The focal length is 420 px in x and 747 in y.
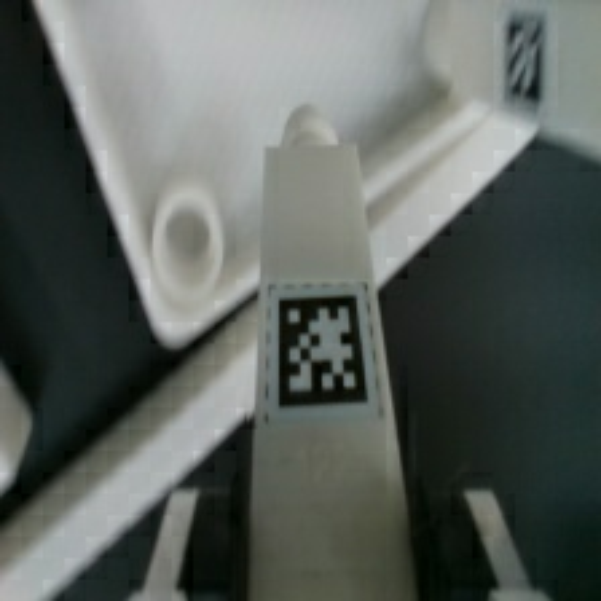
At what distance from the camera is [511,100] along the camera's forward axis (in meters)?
0.208

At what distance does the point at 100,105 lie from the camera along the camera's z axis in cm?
20.9

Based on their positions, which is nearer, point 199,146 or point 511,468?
point 199,146

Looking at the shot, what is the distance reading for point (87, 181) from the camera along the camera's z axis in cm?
21.5

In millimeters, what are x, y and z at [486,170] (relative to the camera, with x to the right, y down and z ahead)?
(111, -43, 260)

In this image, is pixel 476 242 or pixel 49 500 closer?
pixel 49 500

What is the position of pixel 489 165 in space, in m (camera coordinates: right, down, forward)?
(0.113, -0.045, 0.260)

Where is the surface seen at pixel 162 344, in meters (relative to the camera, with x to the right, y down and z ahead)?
(-0.081, 0.016, 0.241)

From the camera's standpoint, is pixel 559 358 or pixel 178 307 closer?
pixel 178 307

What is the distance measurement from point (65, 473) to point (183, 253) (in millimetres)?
96

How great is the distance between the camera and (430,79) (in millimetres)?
254

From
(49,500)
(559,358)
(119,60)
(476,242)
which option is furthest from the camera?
(559,358)

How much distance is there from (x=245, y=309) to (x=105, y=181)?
8.3 cm

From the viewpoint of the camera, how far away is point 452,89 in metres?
0.249

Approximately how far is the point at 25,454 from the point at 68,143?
0.327 ft

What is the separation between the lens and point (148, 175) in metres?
0.221

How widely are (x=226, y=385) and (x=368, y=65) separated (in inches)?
5.10

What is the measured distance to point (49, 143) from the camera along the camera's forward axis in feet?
0.684

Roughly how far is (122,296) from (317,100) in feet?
0.404

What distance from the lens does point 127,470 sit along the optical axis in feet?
0.752

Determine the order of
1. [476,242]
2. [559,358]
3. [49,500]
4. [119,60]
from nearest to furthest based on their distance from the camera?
1. [119,60]
2. [49,500]
3. [476,242]
4. [559,358]

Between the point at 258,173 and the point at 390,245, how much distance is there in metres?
0.078

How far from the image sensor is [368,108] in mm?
247
